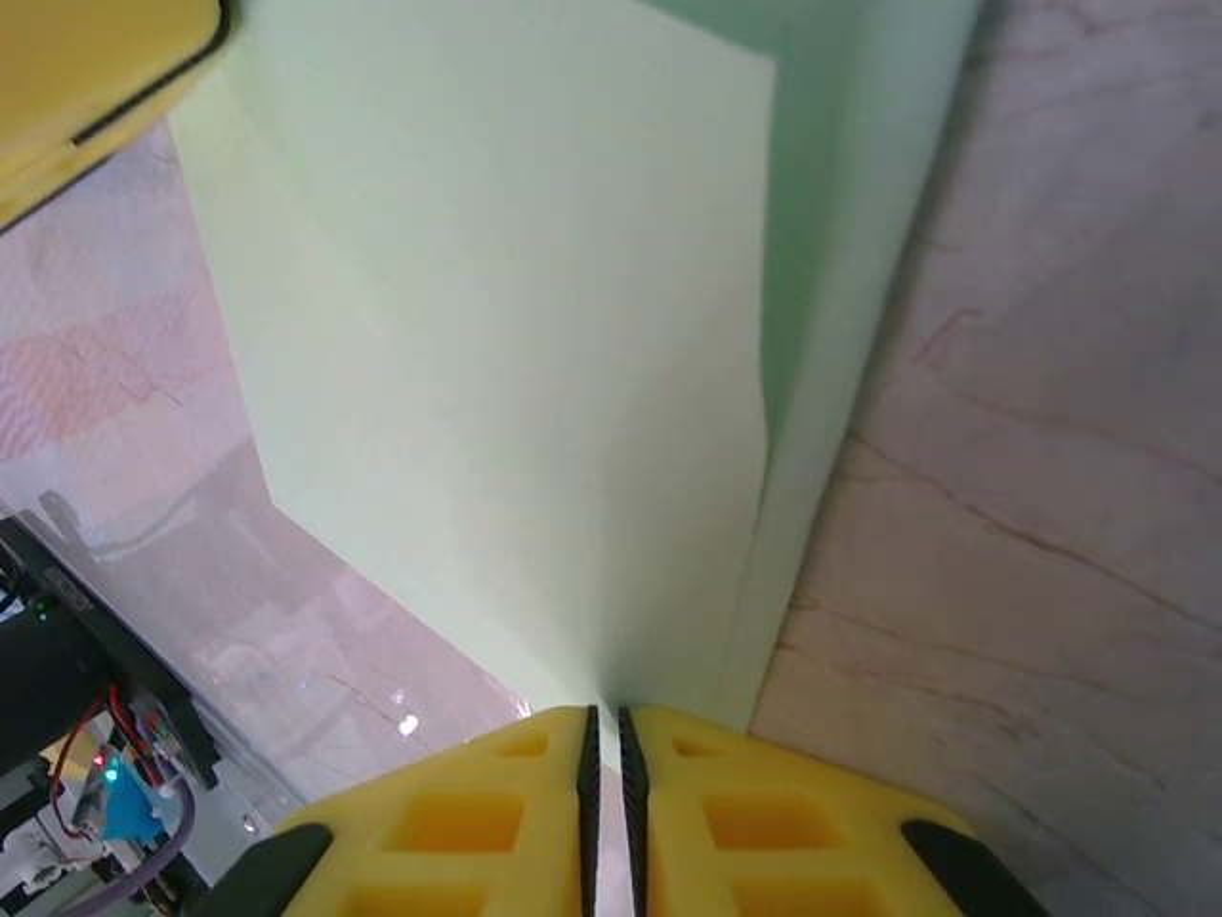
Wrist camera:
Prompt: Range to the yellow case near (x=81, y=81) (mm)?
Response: 64 mm

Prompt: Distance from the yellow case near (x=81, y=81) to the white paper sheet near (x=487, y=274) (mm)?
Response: 38 mm

